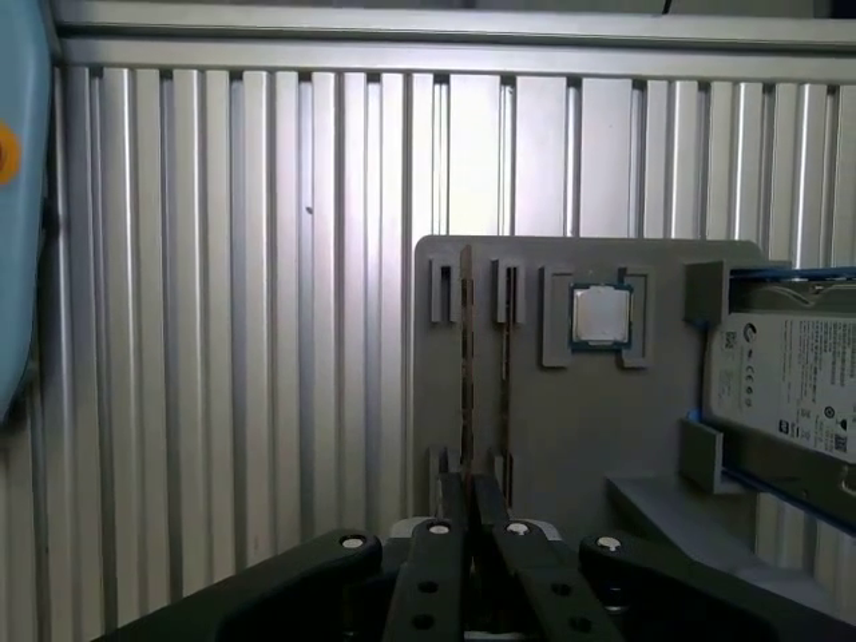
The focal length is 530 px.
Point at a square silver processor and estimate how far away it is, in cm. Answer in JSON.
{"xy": [602, 306], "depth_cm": 29.8}
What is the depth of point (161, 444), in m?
0.312
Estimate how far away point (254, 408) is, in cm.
31.3
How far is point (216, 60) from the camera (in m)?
0.302
